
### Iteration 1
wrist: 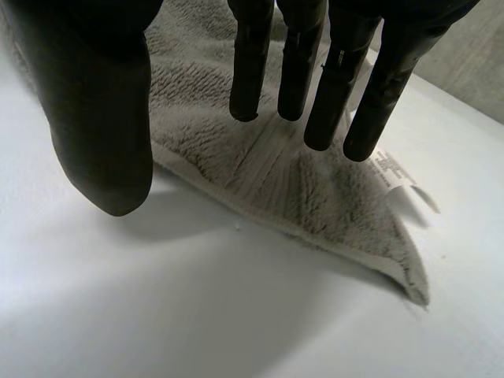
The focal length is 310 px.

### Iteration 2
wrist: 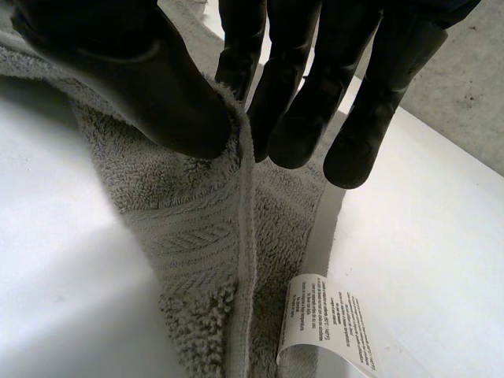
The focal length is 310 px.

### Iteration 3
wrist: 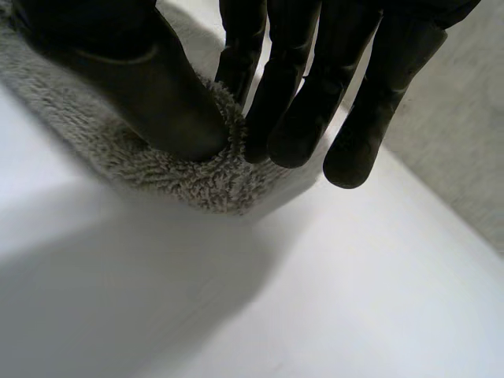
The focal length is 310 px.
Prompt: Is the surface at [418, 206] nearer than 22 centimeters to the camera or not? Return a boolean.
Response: False

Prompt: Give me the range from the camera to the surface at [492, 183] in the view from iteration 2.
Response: Approximately 50.9 centimeters

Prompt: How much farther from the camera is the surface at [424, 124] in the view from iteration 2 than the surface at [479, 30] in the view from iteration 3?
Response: 9.6 centimeters

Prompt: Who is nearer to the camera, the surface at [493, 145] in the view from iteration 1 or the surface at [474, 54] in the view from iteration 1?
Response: The surface at [493, 145] in the view from iteration 1

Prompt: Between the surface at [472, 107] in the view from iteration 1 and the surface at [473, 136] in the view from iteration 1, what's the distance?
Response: Approximately 12.2 centimeters

